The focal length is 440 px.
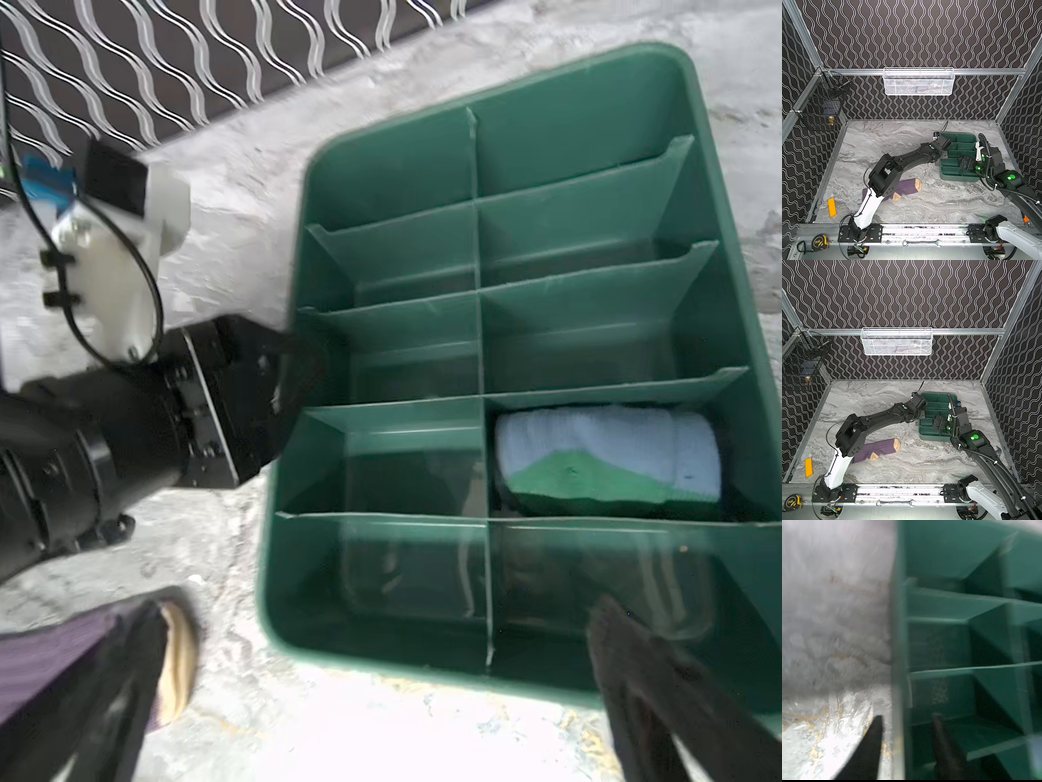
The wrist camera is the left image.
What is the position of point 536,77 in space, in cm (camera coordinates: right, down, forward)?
(8.4, -17.1, 25.4)

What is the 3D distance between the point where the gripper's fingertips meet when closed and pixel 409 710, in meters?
0.213

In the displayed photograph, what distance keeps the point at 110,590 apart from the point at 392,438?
0.270 meters

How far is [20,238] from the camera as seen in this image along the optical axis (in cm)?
58.6

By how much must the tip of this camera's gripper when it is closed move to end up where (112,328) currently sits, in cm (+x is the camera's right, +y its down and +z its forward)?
(-10.9, -7.2, 8.0)

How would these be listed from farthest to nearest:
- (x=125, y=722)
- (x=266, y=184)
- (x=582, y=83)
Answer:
(x=266, y=184), (x=582, y=83), (x=125, y=722)

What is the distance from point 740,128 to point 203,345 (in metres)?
0.364

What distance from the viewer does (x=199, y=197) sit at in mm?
476

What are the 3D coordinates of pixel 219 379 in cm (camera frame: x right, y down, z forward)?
(-6.8, -0.4, 17.1)

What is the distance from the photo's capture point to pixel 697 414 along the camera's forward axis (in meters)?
0.205

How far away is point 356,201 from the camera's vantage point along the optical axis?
324 millimetres

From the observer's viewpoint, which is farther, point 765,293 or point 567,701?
point 765,293

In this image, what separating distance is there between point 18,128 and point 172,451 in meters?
0.640

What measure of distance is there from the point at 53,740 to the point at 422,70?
0.494 meters

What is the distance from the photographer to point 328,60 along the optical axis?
1.589 ft

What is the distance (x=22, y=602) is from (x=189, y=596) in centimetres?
19.0

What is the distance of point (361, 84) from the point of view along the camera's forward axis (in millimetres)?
441

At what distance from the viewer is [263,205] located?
0.437 m

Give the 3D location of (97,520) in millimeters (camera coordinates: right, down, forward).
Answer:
(-107, 44, 159)

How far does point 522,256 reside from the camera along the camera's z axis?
307 millimetres

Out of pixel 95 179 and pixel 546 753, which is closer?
pixel 95 179

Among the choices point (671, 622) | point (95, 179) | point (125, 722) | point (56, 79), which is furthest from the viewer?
point (56, 79)

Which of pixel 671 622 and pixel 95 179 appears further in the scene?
pixel 671 622

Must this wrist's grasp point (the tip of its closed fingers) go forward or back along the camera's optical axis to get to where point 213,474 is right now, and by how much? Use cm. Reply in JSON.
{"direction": "forward", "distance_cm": 7.9}

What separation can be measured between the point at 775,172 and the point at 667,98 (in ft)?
0.314

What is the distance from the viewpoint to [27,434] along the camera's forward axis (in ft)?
0.437

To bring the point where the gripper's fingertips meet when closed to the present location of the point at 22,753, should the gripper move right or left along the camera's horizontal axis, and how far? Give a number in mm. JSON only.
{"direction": "left", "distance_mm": 45}
